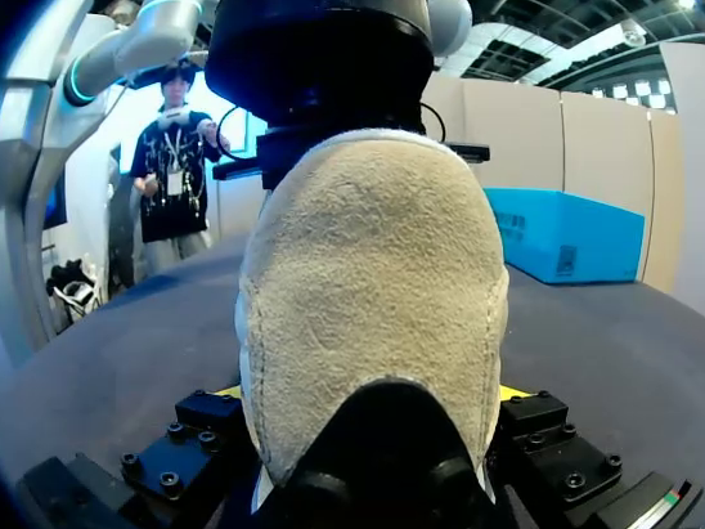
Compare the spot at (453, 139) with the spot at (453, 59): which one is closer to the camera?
It's the spot at (453, 139).
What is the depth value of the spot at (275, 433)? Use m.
Estimated at 0.05 metres.
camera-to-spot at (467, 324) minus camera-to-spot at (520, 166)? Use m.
Just about -1.58 metres.
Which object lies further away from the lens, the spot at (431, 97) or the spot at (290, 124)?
That's the spot at (431, 97).
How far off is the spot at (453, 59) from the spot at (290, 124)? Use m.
Around 4.87 metres.
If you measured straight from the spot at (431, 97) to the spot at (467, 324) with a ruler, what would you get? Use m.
I get 2.10 metres.
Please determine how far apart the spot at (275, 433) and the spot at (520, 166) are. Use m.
Best guess: 2.16 metres.
